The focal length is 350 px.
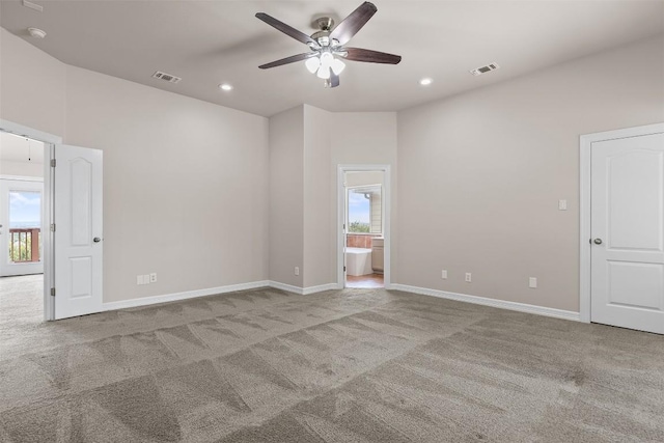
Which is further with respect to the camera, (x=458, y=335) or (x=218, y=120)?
(x=218, y=120)

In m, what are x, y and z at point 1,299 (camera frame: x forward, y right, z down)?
(5.30, -5.07, 1.19)

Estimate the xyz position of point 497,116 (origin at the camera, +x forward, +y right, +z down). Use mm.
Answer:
(4777, 2290, -1450)

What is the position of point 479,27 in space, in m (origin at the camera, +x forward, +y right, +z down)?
(3.40, 1.46, -1.91)

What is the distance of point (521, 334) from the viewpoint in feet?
11.9

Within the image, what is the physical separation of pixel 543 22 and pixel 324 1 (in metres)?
2.11

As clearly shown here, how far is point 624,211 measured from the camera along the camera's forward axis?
12.5 ft

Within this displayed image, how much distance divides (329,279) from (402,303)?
1472mm

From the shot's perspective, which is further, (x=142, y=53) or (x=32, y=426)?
(x=142, y=53)

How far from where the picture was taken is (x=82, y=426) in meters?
1.98

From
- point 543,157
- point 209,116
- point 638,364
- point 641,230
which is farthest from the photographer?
point 209,116

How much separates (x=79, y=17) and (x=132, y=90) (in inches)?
62.2

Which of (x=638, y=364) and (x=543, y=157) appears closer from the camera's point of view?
(x=638, y=364)

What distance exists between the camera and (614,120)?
152 inches

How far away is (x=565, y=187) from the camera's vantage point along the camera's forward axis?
13.8 ft

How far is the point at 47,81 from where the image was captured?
157 inches

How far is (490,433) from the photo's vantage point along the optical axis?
1.94 metres

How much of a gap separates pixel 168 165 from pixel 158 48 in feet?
5.81

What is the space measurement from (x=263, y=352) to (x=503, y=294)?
3.39 meters

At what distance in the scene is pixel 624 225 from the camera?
3.80m

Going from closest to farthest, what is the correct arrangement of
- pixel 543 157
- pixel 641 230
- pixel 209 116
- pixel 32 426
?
pixel 32 426 → pixel 641 230 → pixel 543 157 → pixel 209 116

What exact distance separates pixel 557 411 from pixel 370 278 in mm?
5139

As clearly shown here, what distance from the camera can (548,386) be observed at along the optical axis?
8.18 ft
